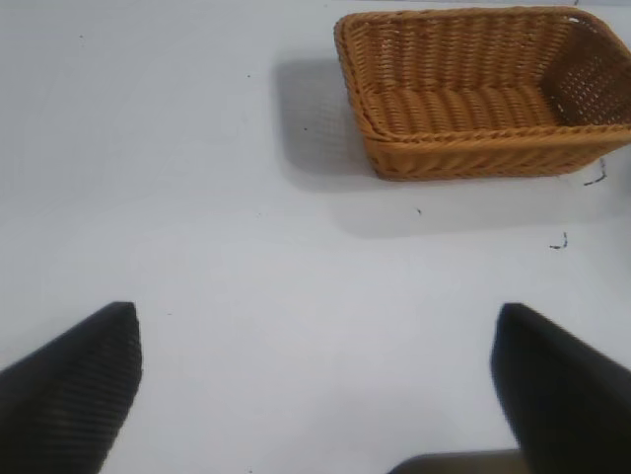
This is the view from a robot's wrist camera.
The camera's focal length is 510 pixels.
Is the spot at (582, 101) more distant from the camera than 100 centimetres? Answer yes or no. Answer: No
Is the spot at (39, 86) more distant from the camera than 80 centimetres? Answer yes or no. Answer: No
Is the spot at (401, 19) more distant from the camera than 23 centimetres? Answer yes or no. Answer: Yes
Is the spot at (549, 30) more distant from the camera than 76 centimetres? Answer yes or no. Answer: No
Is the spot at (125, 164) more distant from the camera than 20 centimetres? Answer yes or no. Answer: Yes
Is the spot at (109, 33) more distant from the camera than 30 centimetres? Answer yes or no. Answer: Yes
